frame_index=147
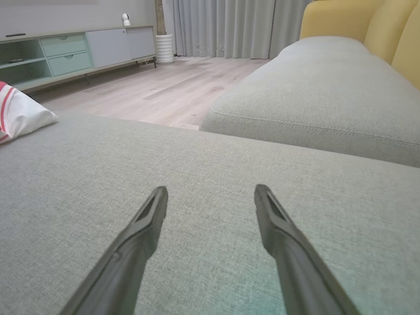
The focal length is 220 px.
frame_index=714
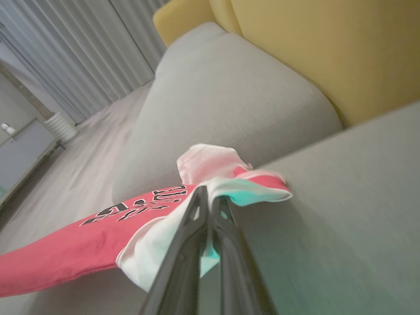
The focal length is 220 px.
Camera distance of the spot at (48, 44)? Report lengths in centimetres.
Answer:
About 308.7 centimeters
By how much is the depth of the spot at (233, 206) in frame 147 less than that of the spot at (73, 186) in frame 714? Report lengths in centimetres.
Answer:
152.9 centimeters
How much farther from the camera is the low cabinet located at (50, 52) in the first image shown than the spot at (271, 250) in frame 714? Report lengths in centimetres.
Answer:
163.9 centimeters
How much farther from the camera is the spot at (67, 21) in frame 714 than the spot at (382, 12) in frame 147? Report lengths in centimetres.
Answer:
138.6 centimeters
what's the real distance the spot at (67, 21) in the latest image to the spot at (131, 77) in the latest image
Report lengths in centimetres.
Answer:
About 104.5 centimeters
